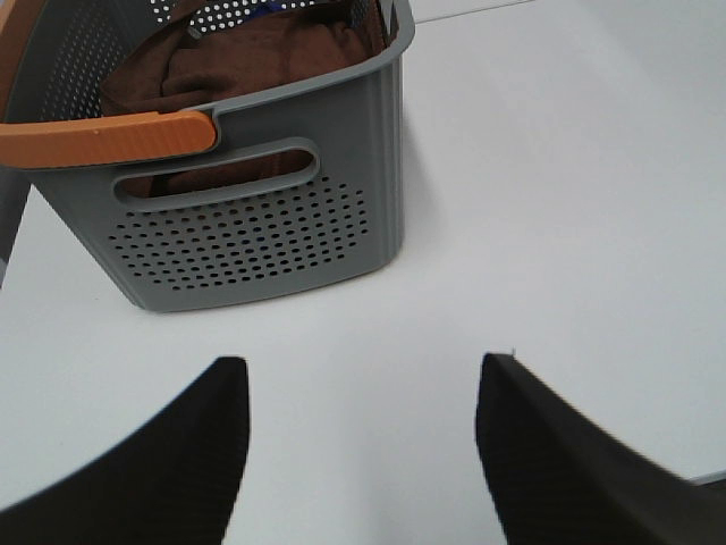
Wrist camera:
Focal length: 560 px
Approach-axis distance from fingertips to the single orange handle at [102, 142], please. 0.193 m more.
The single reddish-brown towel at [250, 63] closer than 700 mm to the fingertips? Yes
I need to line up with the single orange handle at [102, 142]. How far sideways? Close to 0.131 m left.
